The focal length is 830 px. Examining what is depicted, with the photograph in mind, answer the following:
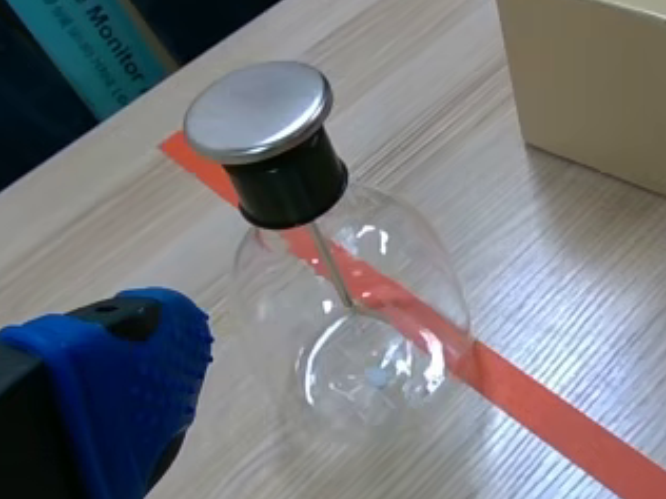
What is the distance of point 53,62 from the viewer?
2.054ft

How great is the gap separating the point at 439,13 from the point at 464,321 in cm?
28.0

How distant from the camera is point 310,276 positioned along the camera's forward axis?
310 millimetres

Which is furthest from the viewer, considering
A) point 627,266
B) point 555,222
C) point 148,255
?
point 148,255

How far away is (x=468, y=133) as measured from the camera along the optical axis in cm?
46.5

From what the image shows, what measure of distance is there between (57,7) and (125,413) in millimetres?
576

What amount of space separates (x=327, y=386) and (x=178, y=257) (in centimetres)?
16.6

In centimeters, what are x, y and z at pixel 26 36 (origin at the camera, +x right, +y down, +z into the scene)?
(-20.5, -14.4, 61.3)

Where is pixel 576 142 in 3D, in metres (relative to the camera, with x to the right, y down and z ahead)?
(0.123, -0.055, 0.410)

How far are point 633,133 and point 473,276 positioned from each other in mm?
102

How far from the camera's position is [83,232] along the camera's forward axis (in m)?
0.517

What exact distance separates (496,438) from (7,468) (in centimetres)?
27.6

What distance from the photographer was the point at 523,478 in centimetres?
31.9

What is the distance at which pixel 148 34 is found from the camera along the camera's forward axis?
645 mm

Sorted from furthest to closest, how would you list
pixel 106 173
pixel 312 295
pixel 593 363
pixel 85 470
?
1. pixel 106 173
2. pixel 593 363
3. pixel 312 295
4. pixel 85 470

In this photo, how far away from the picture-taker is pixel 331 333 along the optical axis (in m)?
0.325

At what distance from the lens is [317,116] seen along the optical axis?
0.862ft

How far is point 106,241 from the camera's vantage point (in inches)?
19.82

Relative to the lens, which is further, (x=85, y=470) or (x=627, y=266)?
(x=627, y=266)

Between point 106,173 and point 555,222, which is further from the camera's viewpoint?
point 106,173

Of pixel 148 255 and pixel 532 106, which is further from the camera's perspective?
pixel 148 255

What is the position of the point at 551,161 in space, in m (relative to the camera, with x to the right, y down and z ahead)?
(0.115, -0.047, 0.430)
